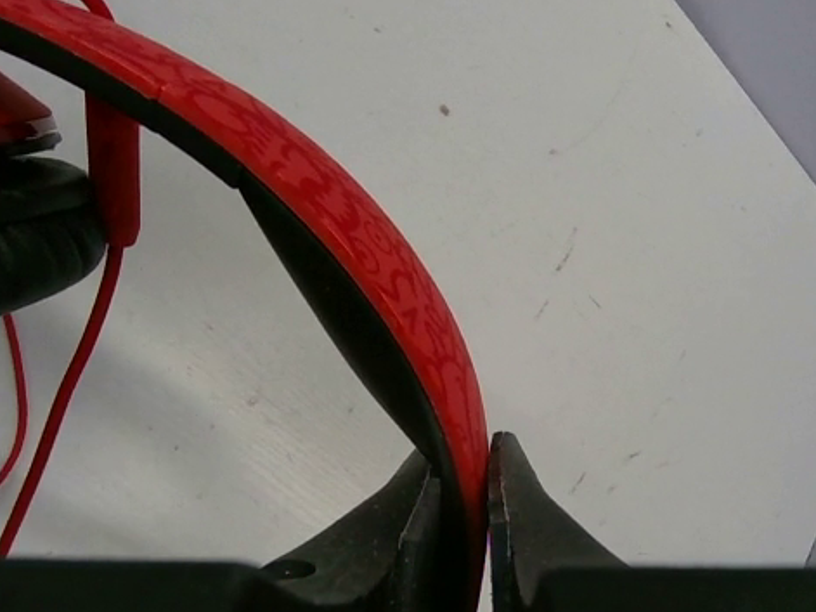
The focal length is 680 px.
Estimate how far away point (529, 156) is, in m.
0.415
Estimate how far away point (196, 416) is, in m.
0.309
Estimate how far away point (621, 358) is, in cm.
42.8
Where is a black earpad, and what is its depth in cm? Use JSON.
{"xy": [25, 231], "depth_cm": 11.8}
